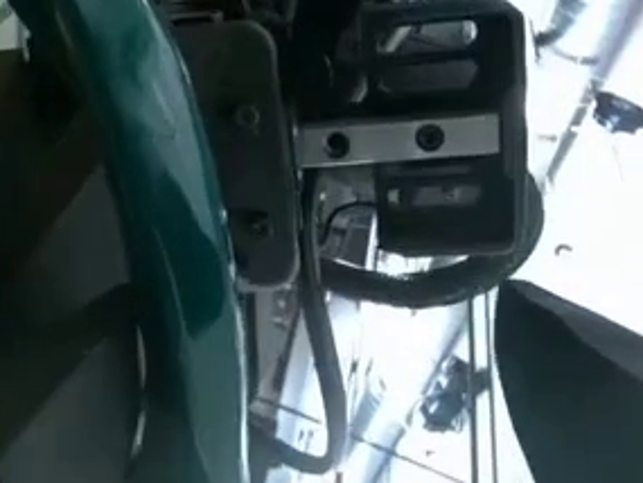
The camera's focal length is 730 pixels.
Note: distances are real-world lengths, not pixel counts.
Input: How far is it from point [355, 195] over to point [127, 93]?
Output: 4.2 in
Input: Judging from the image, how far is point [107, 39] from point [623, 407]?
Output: 2.7 in
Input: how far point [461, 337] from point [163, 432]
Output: 207.3 in
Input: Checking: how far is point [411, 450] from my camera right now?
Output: 188.4 in
